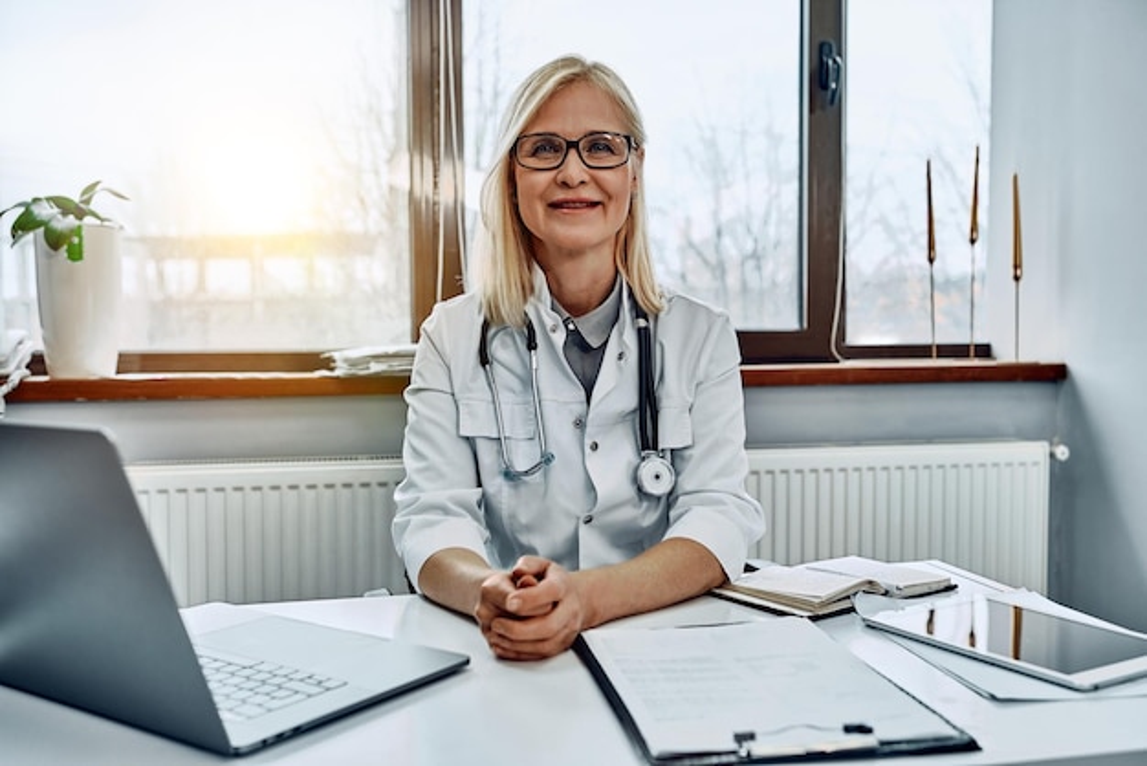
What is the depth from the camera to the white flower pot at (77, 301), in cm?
182.9
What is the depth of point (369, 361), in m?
1.93
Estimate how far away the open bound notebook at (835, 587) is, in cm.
119.4
